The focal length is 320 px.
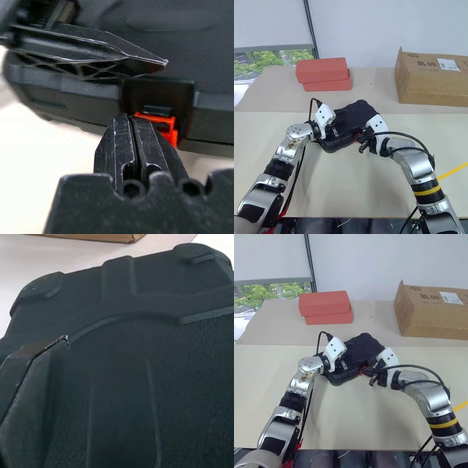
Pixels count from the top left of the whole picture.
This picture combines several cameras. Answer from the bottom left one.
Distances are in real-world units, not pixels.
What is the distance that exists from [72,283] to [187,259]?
64 mm

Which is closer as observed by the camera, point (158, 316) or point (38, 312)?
point (158, 316)

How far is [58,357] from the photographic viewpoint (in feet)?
0.31

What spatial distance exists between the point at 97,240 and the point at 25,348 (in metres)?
0.32

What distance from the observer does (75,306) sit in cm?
16.0

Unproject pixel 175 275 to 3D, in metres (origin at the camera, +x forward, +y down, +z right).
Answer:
(0.160, -0.039, 0.029)

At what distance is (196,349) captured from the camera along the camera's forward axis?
11.3 centimetres

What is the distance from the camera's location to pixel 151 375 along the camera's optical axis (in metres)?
0.11

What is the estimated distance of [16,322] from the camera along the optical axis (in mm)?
165

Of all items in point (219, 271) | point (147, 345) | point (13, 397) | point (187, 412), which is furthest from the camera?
point (219, 271)

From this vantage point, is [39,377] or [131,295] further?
[131,295]

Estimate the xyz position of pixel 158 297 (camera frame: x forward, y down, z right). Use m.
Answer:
(0.145, -0.024, 0.019)

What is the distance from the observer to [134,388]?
0.348 ft

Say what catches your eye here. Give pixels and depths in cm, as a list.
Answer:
- textured lid [167, 379]: 10.6 cm

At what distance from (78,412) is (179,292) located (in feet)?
0.24

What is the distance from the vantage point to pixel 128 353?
121 mm

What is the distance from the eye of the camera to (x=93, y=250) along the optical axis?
367 mm
